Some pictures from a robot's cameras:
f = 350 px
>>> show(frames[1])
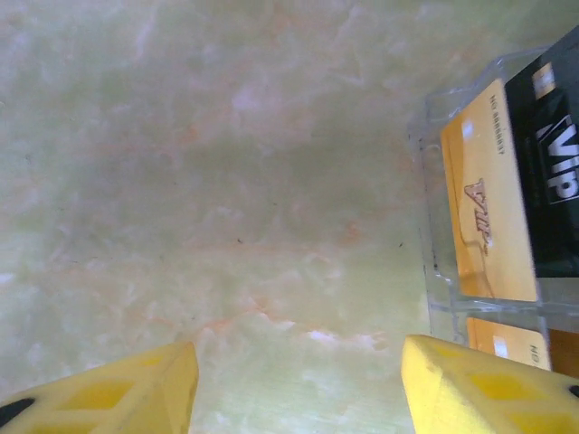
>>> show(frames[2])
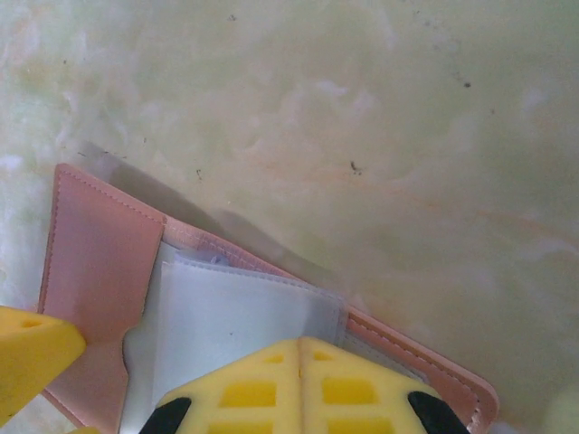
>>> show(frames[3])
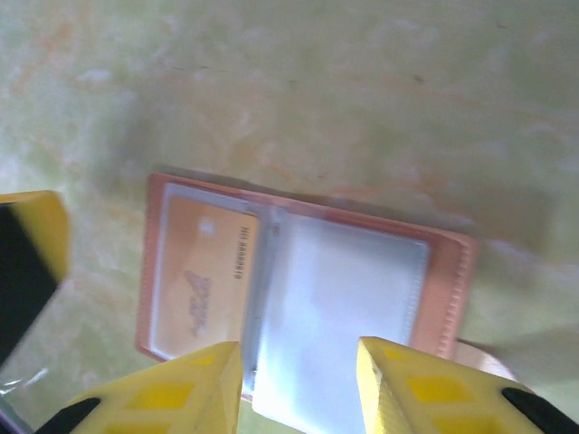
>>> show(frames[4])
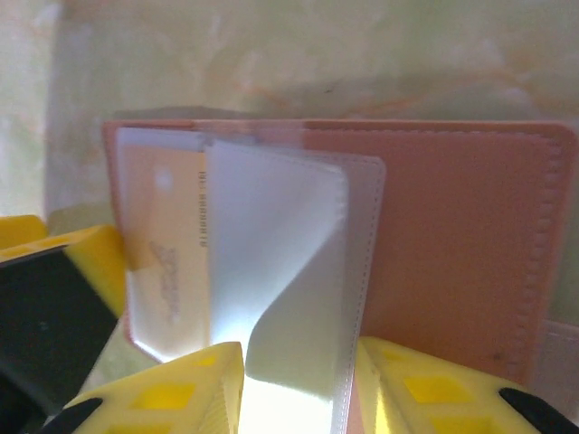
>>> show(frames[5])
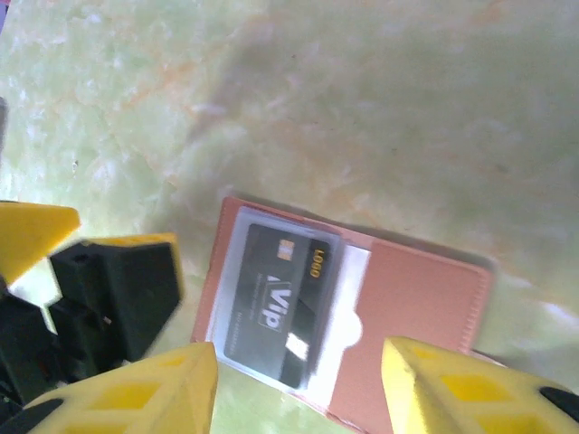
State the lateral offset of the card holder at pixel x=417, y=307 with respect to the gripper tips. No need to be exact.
6 centimetres to the right
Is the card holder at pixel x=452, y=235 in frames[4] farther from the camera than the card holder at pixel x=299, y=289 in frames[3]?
no
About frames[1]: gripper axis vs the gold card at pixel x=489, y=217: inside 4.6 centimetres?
no
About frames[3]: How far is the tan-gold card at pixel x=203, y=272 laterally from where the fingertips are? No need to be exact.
5 centimetres to the left
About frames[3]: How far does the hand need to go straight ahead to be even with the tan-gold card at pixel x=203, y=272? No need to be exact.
8 centimetres
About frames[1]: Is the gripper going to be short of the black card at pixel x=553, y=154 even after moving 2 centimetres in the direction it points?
yes
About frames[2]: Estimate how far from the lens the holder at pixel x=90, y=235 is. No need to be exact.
13 centimetres
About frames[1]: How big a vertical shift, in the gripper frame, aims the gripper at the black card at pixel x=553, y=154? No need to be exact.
4 centimetres up
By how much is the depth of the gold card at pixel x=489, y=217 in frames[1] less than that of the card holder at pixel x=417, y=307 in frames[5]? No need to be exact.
4 centimetres
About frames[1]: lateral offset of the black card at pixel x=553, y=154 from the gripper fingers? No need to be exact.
9 centimetres to the right
